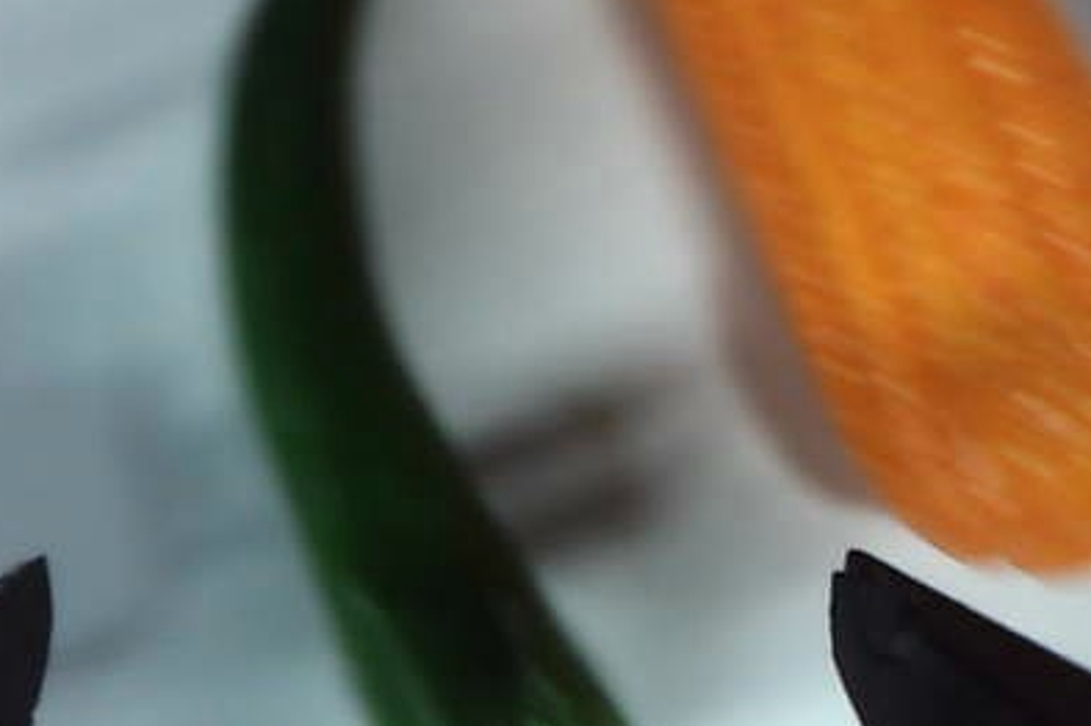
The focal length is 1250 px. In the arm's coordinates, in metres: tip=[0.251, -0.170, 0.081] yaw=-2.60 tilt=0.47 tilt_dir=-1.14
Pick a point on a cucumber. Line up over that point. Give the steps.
Cucumber: pixel (397, 483)
Where the gripper would land: (435, 584)
Offset right in the picture ≈ -0.004 m
Offset up in the picture ≈ 0.012 m
Picture right, in the arm's axes = (cos(yaw), sin(yaw)) = (cos(-2.60), sin(-2.60)) = (-0.857, -0.516)
Picture up, in the arm's axes = (-sin(yaw), cos(yaw)) = (0.516, -0.857)
Move = offset right · picture right + offset up · picture up = -0.004 · (-0.857, -0.516) + 0.012 · (0.516, -0.857) = (0.010, -0.008) m
Target = tip + move = (0.251, -0.170) + (0.010, -0.008) = (0.261, -0.178) m
Length of the move = √(0.010² + (-0.008)²) = 0.013 m
Lined up already (within 0.02 m)? 0.013 < 0.02, so yes
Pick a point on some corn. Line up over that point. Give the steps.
Corn: pixel (909, 153)
Where the gripper would land: (435, 584)
Offset right in the picture ≈ 0.058 m
Offset up in the picture ≈ 0.052 m
Picture right, in the arm's axes = (cos(yaw), sin(yaw)) = (cos(-2.60), sin(-2.60)) = (-0.857, -0.516)
Picture up, in the arm's axes = (-sin(yaw), cos(yaw)) = (0.516, -0.857)
Move = offset right · picture right + offset up · picture up = 0.058 · (-0.857, -0.516) + 0.052 · (0.516, -0.857) = (-0.023, -0.074) m
Target = tip + move = (0.251, -0.170) + (-0.023, -0.074) = (0.228, -0.244) m
Length of the move = √((-0.023)² + (-0.074)²) = 0.077 m
Lined up already (within 0.02 m)? 0.077 ≥ 0.02, so no
